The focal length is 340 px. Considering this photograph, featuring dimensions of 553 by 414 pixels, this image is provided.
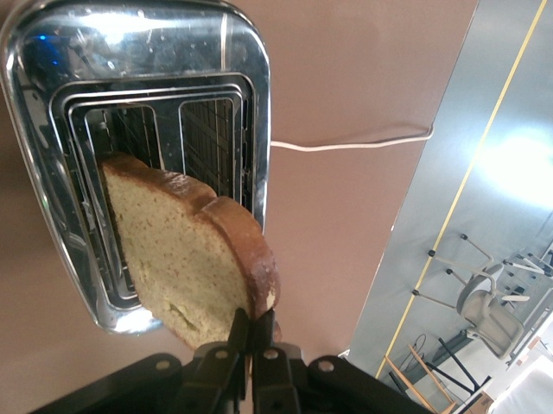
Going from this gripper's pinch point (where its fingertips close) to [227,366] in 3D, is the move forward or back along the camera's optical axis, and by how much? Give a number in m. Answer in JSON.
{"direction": "back", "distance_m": 0.053}

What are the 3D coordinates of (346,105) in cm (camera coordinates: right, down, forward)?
(10.6, -16.2, 52.7)

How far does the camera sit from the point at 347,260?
753 mm

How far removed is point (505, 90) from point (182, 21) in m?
2.96

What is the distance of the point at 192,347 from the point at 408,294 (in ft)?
11.60

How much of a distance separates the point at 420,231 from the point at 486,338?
43.45 inches

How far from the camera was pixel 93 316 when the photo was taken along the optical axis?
0.25 metres

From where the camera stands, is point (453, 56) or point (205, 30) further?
point (453, 56)

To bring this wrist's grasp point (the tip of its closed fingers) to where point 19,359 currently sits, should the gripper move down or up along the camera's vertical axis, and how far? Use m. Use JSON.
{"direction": "down", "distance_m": 0.135}

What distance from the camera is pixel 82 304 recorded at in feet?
1.45

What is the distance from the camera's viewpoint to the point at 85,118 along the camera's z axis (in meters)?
0.18

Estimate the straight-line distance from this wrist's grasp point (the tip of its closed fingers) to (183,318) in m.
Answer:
0.06

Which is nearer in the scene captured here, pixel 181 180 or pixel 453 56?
pixel 181 180

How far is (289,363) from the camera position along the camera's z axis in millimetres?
120

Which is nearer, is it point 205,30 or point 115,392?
point 115,392

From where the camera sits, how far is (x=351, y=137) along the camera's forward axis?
568 millimetres

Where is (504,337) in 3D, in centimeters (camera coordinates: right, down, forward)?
(186.2, 107.0, 273.4)

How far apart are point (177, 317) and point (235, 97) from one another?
0.15m

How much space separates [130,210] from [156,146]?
0.147ft

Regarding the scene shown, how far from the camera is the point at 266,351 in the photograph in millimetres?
119

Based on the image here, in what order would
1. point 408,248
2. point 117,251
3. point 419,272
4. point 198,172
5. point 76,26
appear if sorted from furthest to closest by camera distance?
point 419,272
point 408,248
point 198,172
point 117,251
point 76,26

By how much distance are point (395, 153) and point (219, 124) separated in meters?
0.49

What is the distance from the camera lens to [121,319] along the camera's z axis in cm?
26.0

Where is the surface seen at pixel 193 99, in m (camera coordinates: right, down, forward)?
(-0.053, -0.068, 0.207)

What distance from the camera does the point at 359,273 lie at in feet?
2.67

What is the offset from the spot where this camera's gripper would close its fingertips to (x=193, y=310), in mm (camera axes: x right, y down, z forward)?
(-36, -3, 22)

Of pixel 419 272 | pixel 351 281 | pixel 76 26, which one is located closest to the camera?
pixel 76 26
